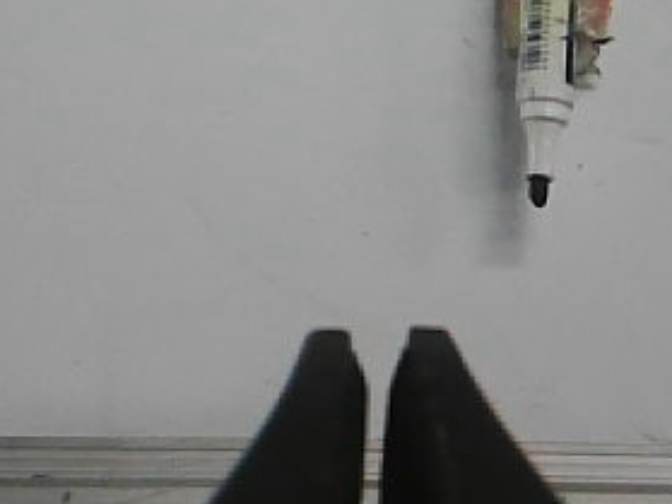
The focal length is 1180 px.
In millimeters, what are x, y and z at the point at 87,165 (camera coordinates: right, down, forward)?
(-64, -23, 311)

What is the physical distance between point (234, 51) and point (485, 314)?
0.096m

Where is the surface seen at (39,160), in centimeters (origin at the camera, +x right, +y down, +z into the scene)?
(-7.7, -2.4, 31.1)

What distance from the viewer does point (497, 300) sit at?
307 mm

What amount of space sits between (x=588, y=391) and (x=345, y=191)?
79mm

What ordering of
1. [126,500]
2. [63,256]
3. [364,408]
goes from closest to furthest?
[364,408] < [126,500] < [63,256]

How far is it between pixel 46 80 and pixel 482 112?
0.116 metres

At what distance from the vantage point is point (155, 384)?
30.2cm

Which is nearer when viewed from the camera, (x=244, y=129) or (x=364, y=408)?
(x=364, y=408)

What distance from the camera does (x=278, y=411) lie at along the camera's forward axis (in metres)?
0.097

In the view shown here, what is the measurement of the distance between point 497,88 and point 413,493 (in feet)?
0.774

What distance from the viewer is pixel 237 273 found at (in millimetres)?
307

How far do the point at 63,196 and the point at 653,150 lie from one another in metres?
0.155

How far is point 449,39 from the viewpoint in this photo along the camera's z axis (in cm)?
31.8

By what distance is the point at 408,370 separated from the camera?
10.7 cm

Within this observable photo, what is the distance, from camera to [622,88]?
0.316 meters

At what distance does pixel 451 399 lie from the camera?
10.1cm

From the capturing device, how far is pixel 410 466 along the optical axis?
0.093m

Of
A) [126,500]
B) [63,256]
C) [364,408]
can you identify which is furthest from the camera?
[63,256]

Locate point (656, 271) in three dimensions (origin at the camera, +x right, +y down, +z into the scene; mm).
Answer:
(83, 5, 309)

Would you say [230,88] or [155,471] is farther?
[230,88]

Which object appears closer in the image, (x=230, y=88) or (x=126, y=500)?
(x=126, y=500)

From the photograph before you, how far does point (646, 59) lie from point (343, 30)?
0.083 m
